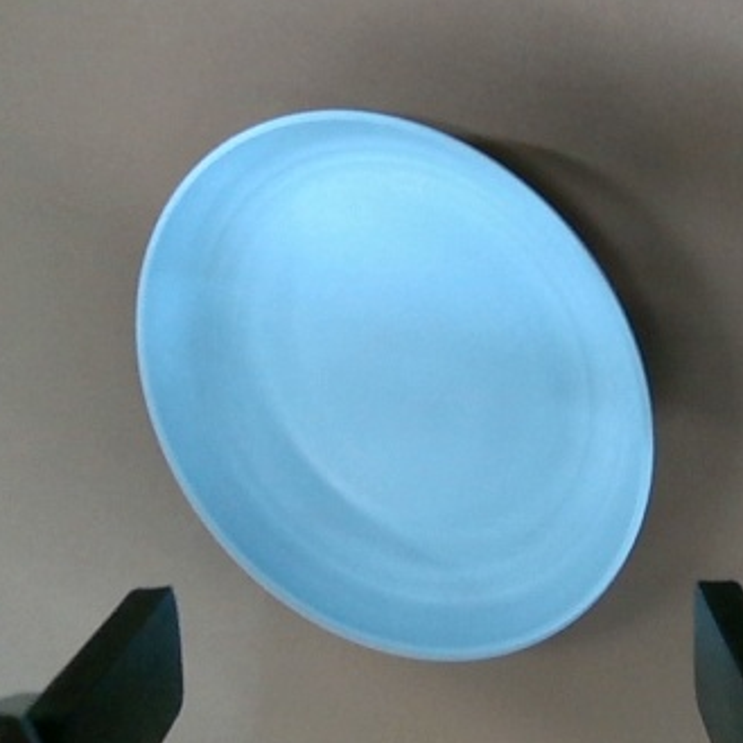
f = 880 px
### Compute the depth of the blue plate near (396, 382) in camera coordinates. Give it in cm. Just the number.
32.3

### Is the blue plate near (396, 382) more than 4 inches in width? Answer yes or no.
yes

